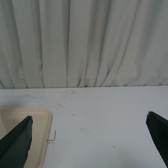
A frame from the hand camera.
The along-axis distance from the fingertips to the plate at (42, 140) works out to 7.3 in.
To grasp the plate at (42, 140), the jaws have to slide left.
